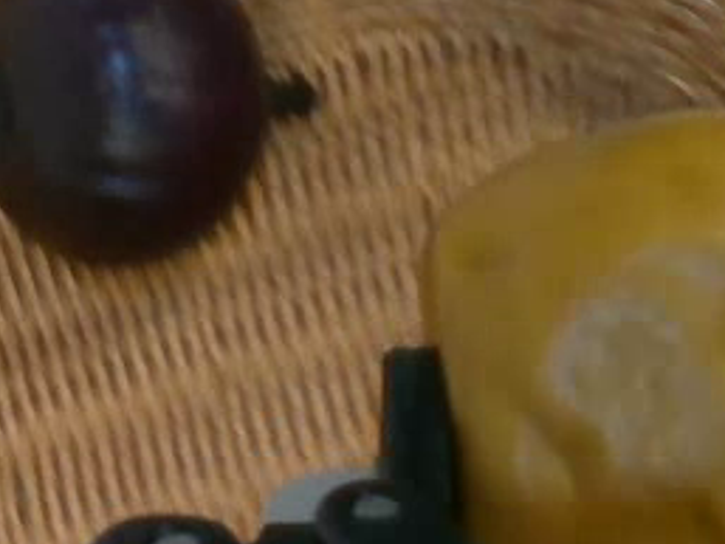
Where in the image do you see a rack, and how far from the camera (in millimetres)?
I can't see the rack here.
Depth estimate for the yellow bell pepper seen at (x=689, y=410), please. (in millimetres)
155 mm.
